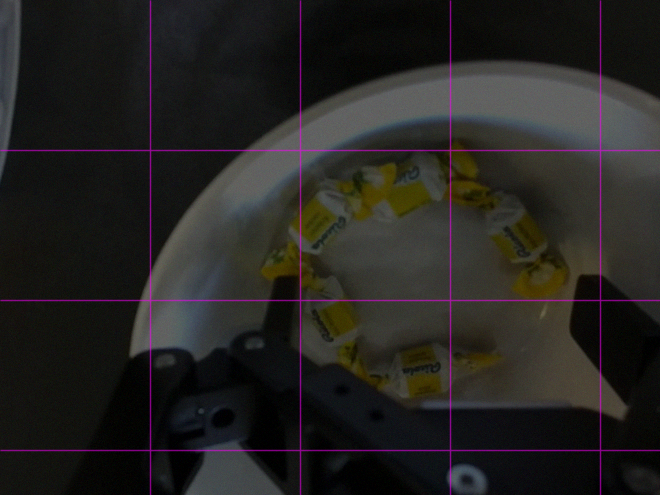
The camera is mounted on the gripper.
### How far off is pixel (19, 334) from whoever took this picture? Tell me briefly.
Estimated at 212 mm.

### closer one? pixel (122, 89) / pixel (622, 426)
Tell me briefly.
Going with pixel (622, 426).

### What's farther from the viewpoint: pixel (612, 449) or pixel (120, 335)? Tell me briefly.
Pixel (120, 335), I'd say.

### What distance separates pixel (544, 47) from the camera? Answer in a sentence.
I'd say 168 mm.

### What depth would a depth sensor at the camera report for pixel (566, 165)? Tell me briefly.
Roughly 148 mm from the viewpoint.

